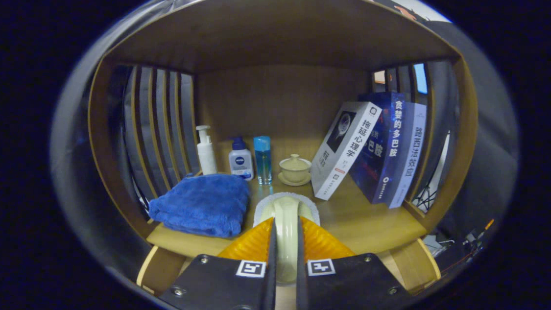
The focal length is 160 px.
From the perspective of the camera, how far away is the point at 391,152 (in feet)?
0.791

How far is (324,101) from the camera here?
41.8 cm

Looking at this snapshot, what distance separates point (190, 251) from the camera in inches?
7.48

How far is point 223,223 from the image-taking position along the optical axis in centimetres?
21.4

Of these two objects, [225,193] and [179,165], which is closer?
[225,193]

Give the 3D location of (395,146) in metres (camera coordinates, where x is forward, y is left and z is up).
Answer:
(0.235, -0.218, 0.020)

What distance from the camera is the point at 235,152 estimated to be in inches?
15.84

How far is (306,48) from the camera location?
0.839 ft

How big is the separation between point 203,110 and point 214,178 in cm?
24.9

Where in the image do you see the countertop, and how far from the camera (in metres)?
(363, 220), 0.248 metres

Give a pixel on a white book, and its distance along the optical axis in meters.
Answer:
(346, 149), 0.282 meters

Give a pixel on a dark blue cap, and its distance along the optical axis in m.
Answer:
(238, 144), 0.400 m

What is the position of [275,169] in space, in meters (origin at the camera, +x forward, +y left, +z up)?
(0.488, -0.001, -0.050)

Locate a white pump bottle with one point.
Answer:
[206, 151]

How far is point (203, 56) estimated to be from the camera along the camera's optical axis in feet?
0.855

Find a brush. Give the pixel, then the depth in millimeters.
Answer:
(286, 229), 121 millimeters

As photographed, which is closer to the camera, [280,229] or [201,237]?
[280,229]

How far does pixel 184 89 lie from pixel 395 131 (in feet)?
1.676

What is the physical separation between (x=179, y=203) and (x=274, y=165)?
310mm

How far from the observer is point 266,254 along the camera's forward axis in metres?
0.079

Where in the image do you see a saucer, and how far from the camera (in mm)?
[300,183], 387 mm

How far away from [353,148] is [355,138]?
22mm

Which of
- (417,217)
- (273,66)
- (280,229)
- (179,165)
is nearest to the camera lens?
(280,229)
